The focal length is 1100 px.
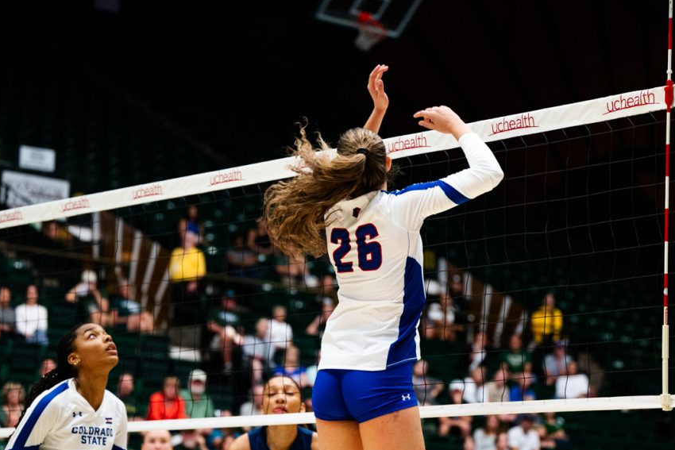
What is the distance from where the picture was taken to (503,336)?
17943 millimetres

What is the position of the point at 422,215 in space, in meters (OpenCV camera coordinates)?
(0.35, -0.04, 4.48)

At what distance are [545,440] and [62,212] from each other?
31.6 ft

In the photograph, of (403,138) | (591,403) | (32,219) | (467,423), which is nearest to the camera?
(591,403)

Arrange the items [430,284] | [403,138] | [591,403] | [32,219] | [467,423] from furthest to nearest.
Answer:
[430,284]
[467,423]
[32,219]
[403,138]
[591,403]

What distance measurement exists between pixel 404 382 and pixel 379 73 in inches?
59.4

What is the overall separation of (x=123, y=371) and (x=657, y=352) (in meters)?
10.2

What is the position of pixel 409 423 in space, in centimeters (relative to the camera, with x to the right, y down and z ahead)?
(28, 78, 431)

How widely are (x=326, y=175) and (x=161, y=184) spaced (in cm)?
335

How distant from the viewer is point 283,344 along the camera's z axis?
15.3m

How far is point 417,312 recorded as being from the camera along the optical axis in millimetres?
4492

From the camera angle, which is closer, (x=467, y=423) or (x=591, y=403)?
(x=591, y=403)

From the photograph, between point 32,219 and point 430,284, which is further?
point 430,284

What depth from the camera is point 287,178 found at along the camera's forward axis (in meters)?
7.32

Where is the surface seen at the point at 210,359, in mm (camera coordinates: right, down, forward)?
(-1659, 1769, 14544)

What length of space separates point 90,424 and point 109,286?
10260 mm

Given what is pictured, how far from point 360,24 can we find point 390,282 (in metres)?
17.5

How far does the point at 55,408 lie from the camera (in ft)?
19.6

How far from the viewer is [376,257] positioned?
445 cm

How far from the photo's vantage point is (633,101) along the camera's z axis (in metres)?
5.77

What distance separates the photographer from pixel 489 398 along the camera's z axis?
15.6m

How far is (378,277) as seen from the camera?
4.45 m

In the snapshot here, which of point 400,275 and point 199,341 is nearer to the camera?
point 400,275
